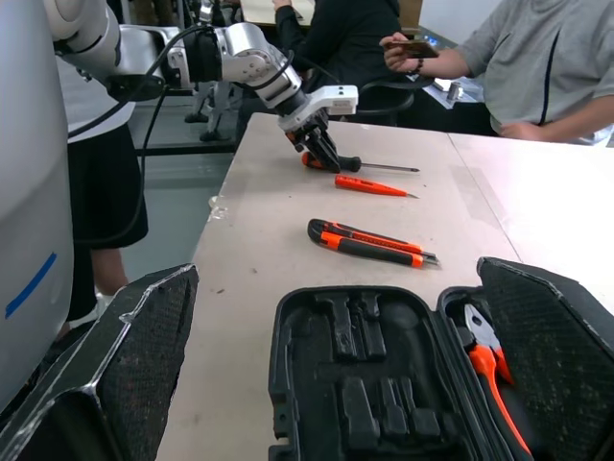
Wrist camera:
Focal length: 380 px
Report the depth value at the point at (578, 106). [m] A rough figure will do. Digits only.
0.92
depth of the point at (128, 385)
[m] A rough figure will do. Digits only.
0.06
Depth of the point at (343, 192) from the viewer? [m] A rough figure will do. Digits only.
0.52
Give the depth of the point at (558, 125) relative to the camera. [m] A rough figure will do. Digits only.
0.92
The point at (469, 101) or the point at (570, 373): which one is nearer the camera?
point at (570, 373)
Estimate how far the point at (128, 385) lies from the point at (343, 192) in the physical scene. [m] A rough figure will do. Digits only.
0.47
